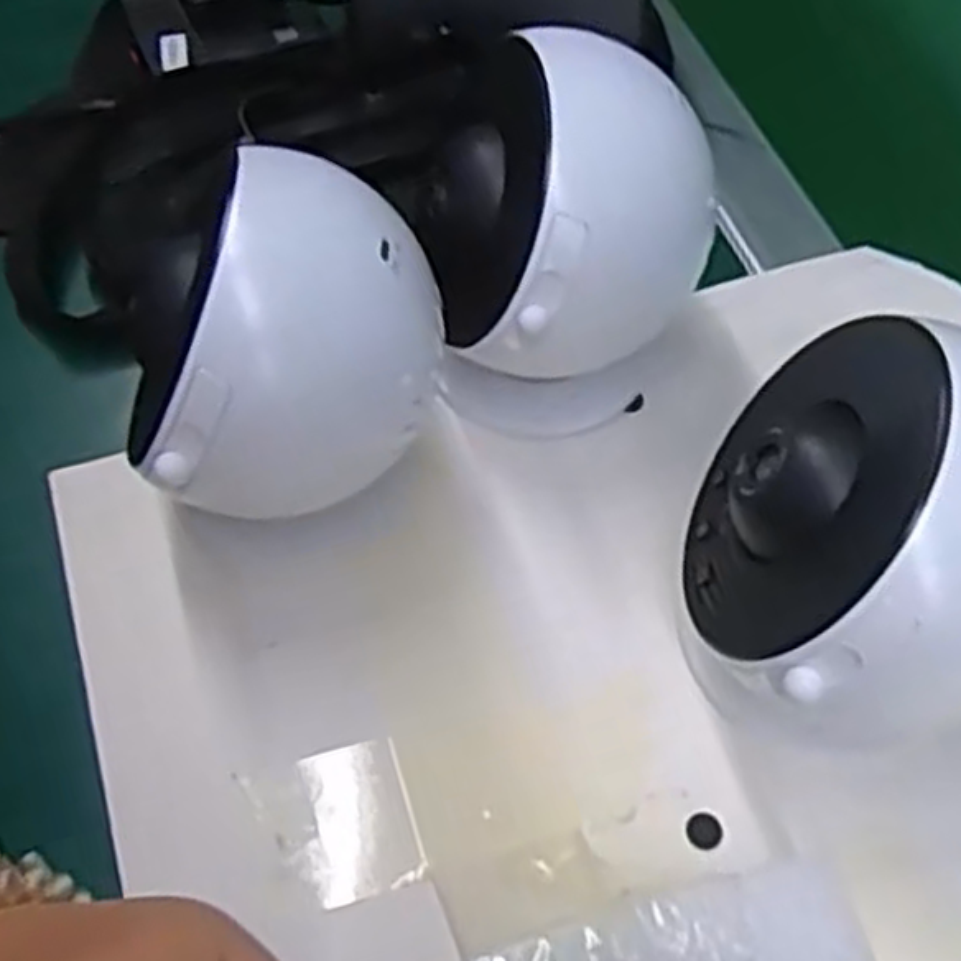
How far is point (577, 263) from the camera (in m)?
0.344
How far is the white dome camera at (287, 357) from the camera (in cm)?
35.1
